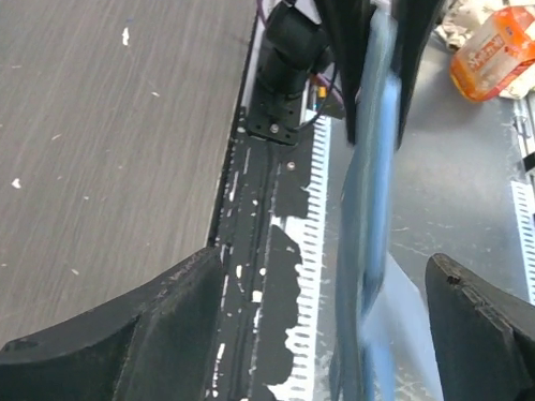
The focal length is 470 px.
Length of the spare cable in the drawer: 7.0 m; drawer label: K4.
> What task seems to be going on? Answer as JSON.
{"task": "handling a thin blue item with black grippers", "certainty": "likely"}
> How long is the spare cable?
The spare cable is 7.0 m long.
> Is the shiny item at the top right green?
No, it's orange.
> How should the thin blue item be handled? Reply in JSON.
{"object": "thin blue item", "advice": "grip it gently and move slowly, as it looks flexible"}
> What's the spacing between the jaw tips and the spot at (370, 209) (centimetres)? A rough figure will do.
About 5 cm.
